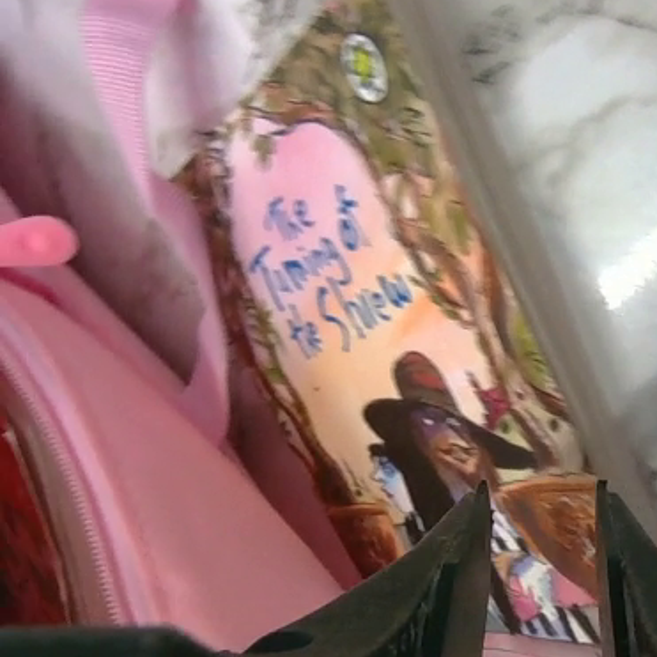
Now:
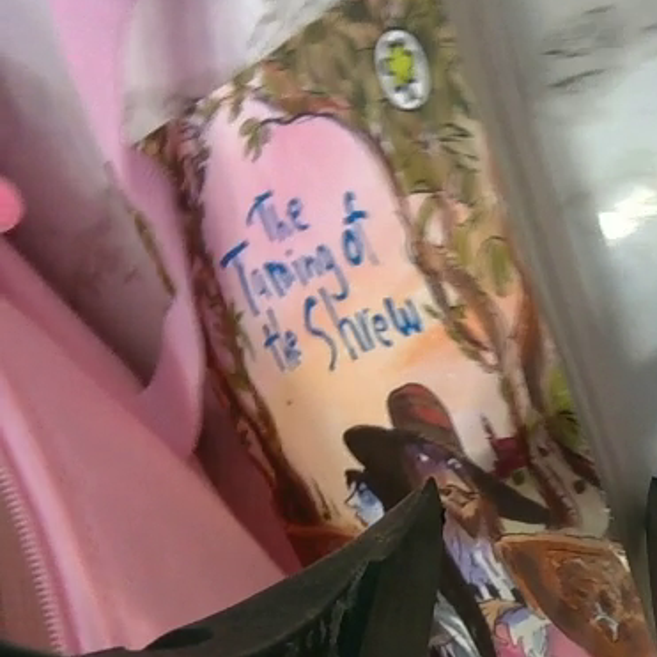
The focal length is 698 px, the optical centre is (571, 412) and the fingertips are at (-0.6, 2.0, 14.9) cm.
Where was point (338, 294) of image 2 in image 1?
[342, 279]
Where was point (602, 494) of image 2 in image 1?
[574, 429]
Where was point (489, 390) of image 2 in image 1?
[469, 345]
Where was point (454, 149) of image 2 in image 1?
[412, 129]
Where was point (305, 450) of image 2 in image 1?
[334, 432]
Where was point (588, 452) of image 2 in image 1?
[555, 389]
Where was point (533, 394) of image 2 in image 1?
[504, 341]
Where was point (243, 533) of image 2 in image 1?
[273, 512]
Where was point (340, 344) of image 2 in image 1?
[350, 325]
